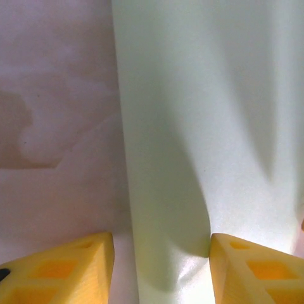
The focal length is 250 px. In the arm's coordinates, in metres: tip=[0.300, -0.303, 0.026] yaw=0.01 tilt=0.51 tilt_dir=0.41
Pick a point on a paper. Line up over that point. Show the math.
Paper: pixel (215, 126)
Going straight down, the gripper lands at: (150, 231)
Gap right in the picture ~ 0.028 m
Gap up in the picture ~ 0.042 m
Picture right, in the arm's axes = (cos(yaw), sin(yaw)) = (cos(0.01), sin(0.01)) = (1.000, 0.010)
Picture up, in the arm's axes = (-sin(yaw), cos(yaw)) = (-0.010, 1.000)
Move = gap right * picture right + gap up * picture up = 0.028 * (1.000, 0.010) + 0.042 * (-0.010, 1.000) = (0.028, 0.042) m
New position = tip + move = (0.300, -0.303) + (0.028, 0.042) = (0.328, -0.261) m
Distance to move = sqrt(0.028**2 + 0.042**2) = 0.050 m
Lined up already (within 0.02 m)? 0.050 >= 0.02, so no
